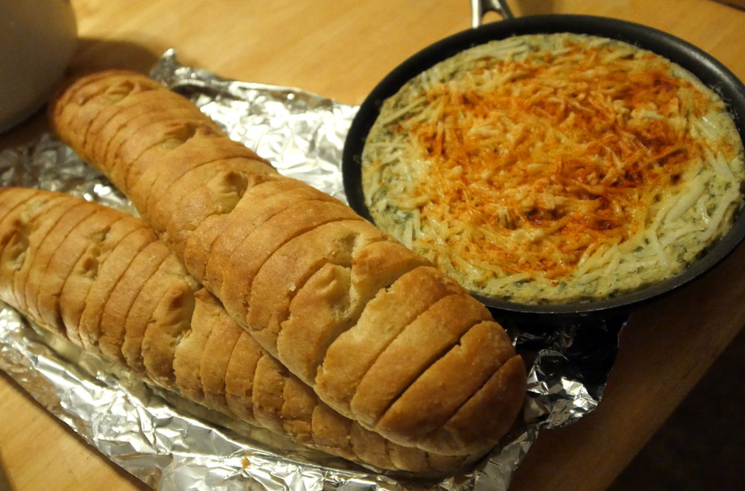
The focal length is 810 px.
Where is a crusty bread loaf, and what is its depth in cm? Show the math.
Location: (304, 273)
Opposite edges: (69, 86), (505, 429)
Size in the image = sqrt((505 - 69)^2 + (429 - 86)^2) = 555 px
True size: about 34.0 cm
Depth = focal length * true size / size in the image = 810 * 34.0 / 555 = 49.6 cm
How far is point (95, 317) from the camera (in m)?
0.584
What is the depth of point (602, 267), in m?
0.541
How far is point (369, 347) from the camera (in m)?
0.473
